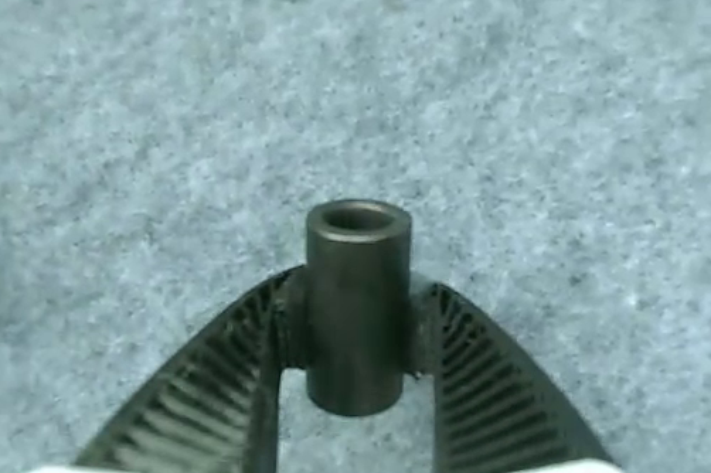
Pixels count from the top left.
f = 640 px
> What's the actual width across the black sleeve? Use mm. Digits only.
19
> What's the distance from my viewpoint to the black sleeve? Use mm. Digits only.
103
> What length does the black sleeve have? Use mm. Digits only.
39
